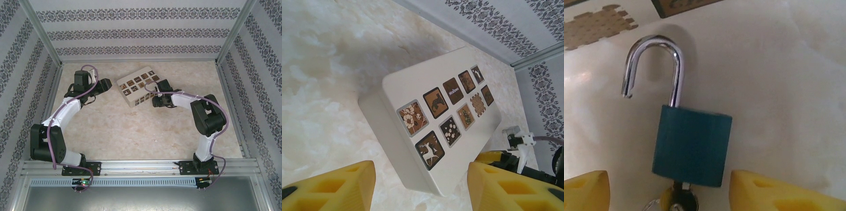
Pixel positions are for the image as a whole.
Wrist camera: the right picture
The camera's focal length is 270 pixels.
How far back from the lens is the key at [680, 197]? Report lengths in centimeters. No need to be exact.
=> 9
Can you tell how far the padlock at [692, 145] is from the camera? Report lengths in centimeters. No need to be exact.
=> 9
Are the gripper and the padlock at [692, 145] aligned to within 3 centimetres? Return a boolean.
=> true
